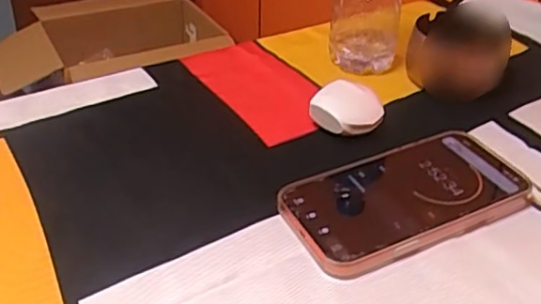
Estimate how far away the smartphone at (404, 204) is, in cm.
41.9
